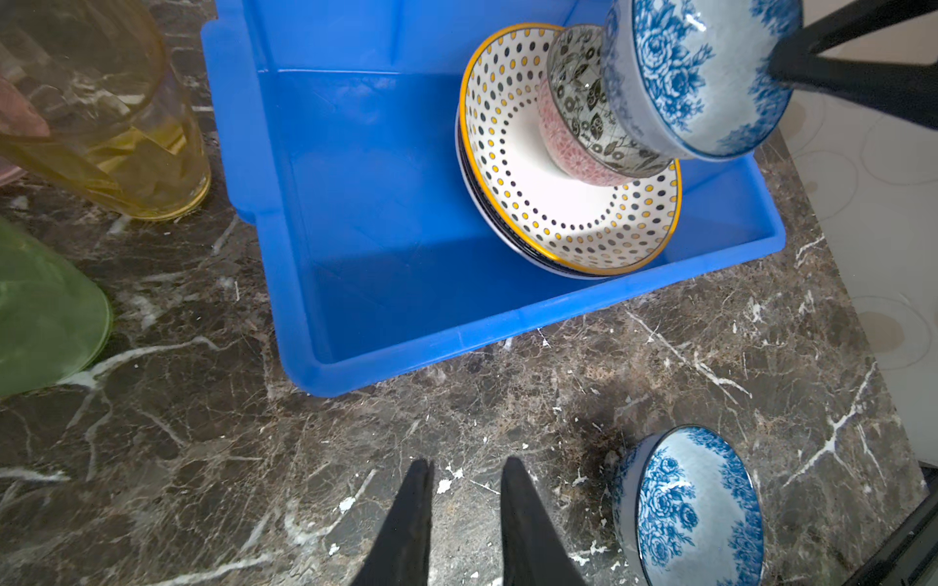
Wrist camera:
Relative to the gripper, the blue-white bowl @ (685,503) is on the right.
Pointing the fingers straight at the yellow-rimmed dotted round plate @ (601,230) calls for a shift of 120 mm right and 6 mm up.
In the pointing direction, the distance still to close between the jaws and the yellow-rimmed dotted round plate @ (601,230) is 210 mm.
